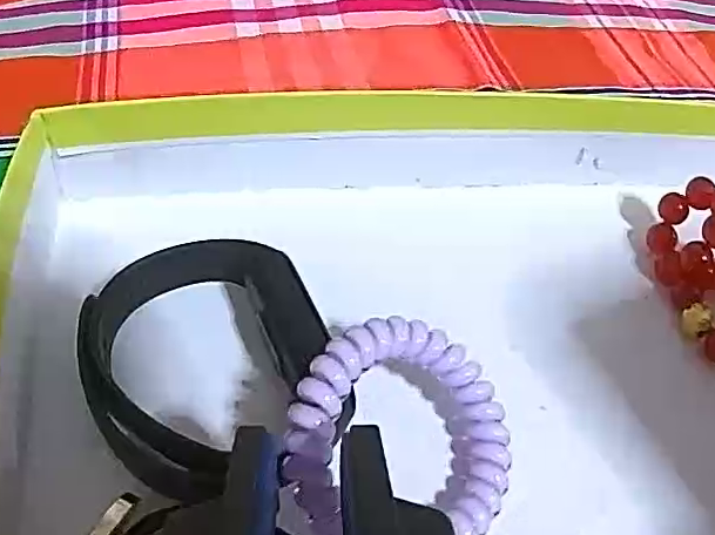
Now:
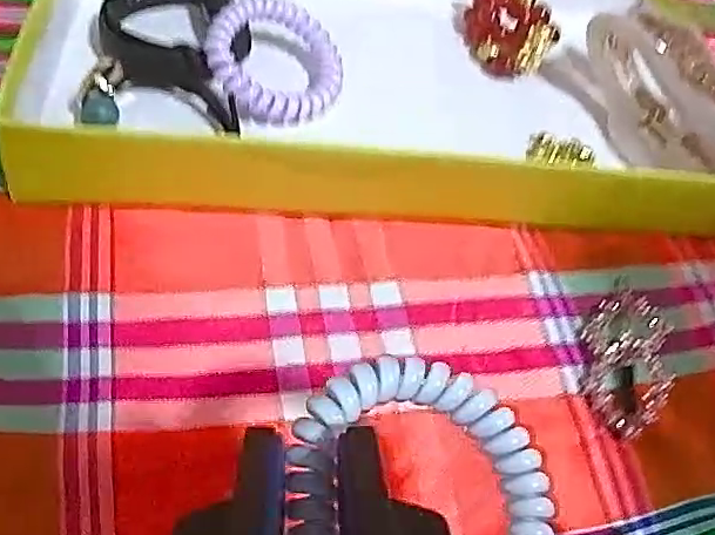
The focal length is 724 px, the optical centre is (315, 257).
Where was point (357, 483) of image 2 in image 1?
on the gripper
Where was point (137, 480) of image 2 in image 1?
out of view
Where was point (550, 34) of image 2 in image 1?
out of view
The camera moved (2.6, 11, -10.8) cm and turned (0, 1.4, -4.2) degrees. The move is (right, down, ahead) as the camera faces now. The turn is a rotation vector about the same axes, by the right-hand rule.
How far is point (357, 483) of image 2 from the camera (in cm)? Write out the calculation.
In image 1: it moves with the camera, so can't triangulate
Depth ≈ 10.0 cm
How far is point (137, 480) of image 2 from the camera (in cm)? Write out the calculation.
In image 1: out of view, so can't triangulate
Depth ≈ 16.8 cm
